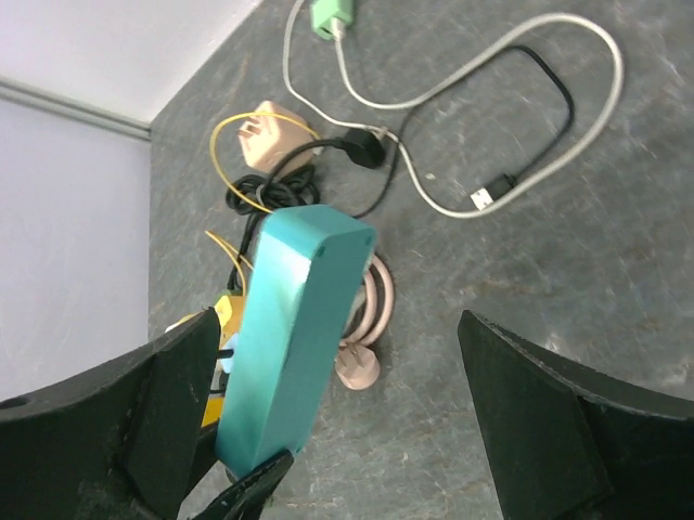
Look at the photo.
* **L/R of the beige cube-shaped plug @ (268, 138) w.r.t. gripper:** left
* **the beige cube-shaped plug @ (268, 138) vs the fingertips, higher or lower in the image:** higher
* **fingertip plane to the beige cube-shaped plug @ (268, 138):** 30 cm
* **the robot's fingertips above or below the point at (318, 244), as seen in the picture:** below
